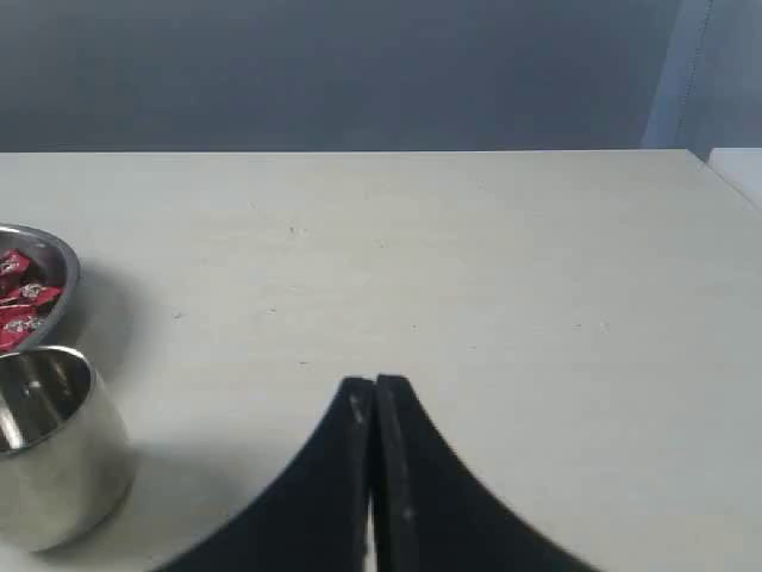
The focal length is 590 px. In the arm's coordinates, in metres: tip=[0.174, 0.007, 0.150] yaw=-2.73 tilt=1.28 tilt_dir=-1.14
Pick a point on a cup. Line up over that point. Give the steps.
Cup: pixel (54, 459)
Where the gripper would land: below the picture
Error right in the picture ≈ -0.138 m
Error up in the picture ≈ 0.071 m
Picture right, in the arm's axes = (cos(yaw), sin(yaw)) = (cos(-2.73), sin(-2.73)) = (-0.916, -0.400)
Picture up, in the arm's axes = (-sin(yaw), cos(yaw)) = (0.400, -0.916)
Move = error right * picture right + error up * picture up = -0.138 * (-0.916, -0.400) + 0.071 * (0.400, -0.916) = (0.155, -0.010) m
Target = tip + move = (0.174, 0.007) + (0.155, -0.010) = (0.329, -0.003) m
Distance to move = sqrt(0.155^2 + (-0.010)^2) = 0.155 m
Lined up before the move (within 0.02 m)? 0.155 >= 0.02, so no
